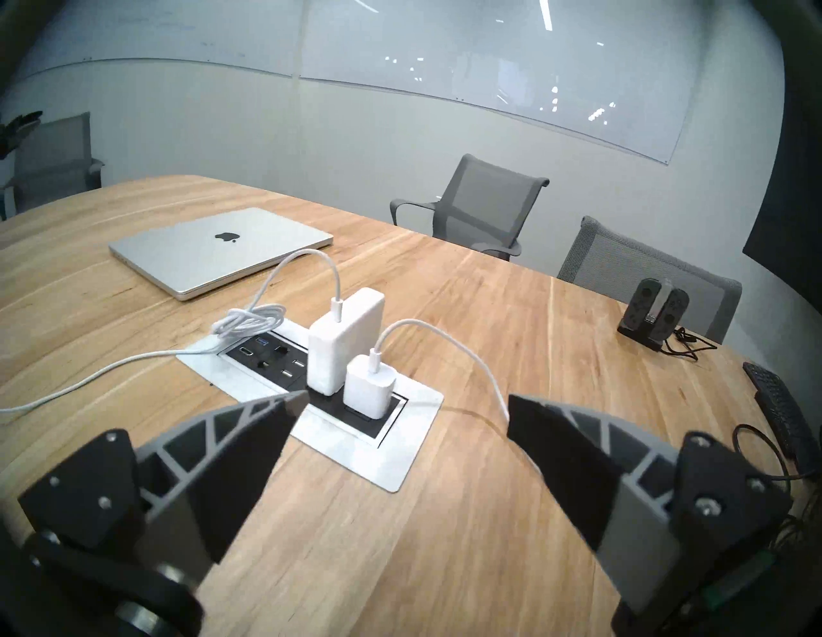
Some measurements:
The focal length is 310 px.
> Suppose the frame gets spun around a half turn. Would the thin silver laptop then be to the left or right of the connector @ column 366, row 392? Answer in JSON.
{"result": "right"}
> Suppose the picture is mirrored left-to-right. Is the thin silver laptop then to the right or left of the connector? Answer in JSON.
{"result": "right"}
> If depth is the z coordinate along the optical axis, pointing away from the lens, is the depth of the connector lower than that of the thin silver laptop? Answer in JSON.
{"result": "yes"}
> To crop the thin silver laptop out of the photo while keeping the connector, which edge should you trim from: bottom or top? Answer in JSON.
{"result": "top"}
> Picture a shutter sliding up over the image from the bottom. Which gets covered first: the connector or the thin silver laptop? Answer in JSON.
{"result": "the connector"}
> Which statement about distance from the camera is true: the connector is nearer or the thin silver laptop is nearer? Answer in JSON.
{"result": "the connector is nearer"}
